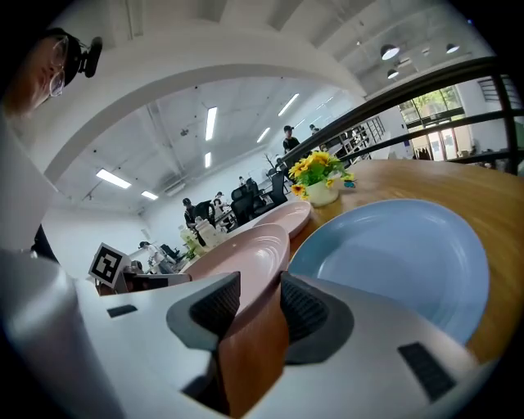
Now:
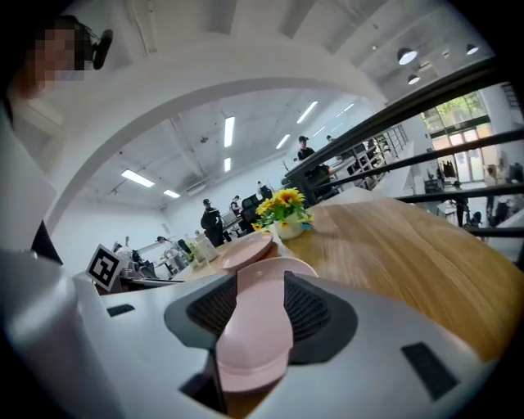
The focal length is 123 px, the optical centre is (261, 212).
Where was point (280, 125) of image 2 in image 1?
[260, 118]
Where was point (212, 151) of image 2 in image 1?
[191, 147]
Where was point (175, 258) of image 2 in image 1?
[159, 265]
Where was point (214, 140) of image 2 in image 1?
[194, 134]
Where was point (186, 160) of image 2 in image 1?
[164, 157]
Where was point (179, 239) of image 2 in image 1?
[161, 244]
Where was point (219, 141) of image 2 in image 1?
[199, 136]
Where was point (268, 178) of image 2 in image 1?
[250, 173]
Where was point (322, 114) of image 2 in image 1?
[303, 107]
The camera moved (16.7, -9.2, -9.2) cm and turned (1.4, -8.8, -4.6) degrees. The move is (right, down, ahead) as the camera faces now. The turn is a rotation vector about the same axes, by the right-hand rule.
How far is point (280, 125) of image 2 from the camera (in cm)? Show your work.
Same point in image 1: (260, 118)
Lens distortion: too large to triangulate
Depth ~ 461.9 cm
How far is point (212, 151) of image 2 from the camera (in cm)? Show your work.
Same point in image 1: (191, 147)
Lens distortion: too large to triangulate
Depth ~ 413.2 cm
